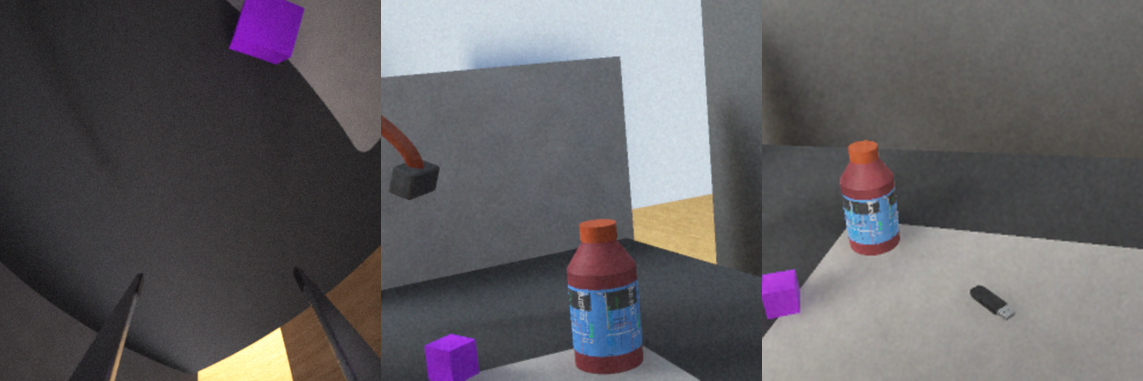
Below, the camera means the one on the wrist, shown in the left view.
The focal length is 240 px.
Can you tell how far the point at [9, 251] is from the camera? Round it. 20 cm
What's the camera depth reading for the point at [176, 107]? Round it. 14 cm
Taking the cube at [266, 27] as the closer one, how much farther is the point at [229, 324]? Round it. 12 cm
